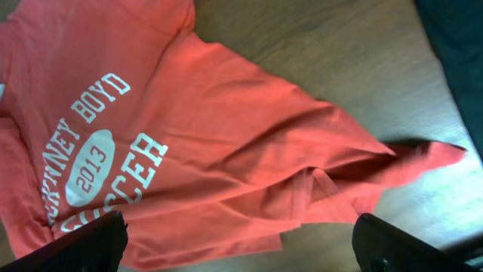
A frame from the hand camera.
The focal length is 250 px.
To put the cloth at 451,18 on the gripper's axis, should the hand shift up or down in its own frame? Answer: up
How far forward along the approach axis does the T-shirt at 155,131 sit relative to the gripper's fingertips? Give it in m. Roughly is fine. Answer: 0.25
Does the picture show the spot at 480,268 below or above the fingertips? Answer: below
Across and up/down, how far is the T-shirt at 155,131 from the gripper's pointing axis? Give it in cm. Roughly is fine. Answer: left 12 and down 7
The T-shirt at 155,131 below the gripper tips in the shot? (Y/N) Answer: N
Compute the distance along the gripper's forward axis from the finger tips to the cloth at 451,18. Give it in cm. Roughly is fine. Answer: 22
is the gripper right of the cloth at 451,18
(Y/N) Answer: N
